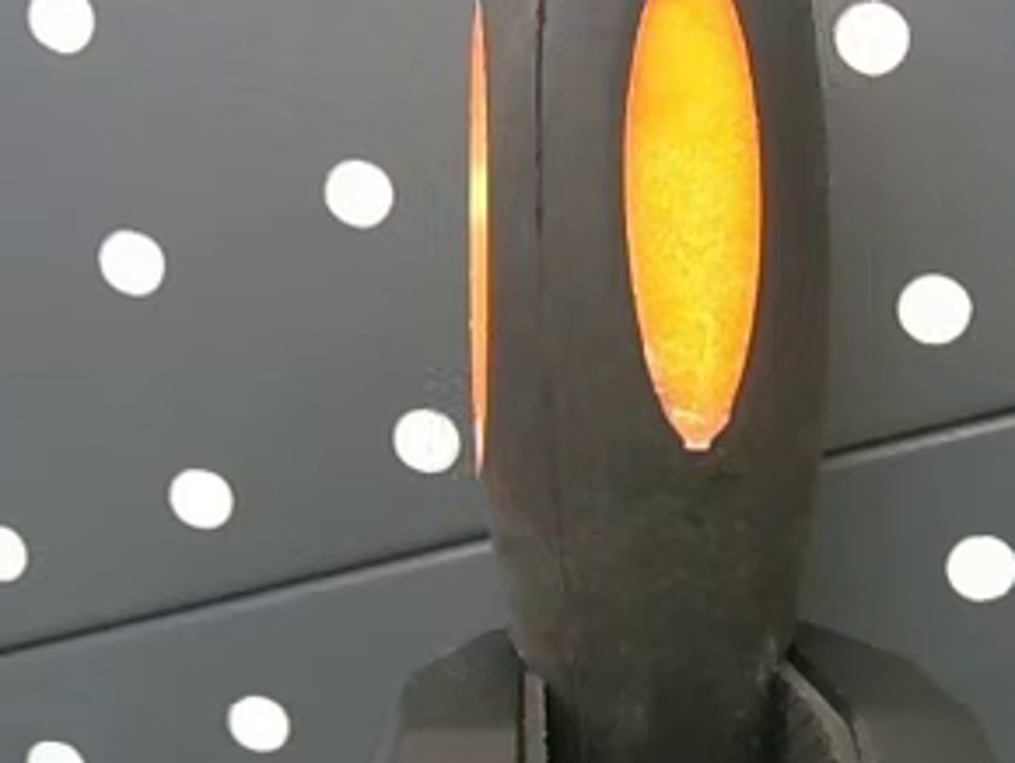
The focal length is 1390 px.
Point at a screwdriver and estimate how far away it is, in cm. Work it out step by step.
Pixel: (649, 362)
Edges: (505, 575), (796, 575)
Size in pixels = 796 − 505 = 291 px
True size ≈ 1.8 cm
Distance from the camera = focal length × true size ÷ size in pixels = 1390 × 1.8 ÷ 291 = 8.6 cm
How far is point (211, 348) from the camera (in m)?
0.138
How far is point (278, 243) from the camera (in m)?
0.135
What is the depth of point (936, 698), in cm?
8.1
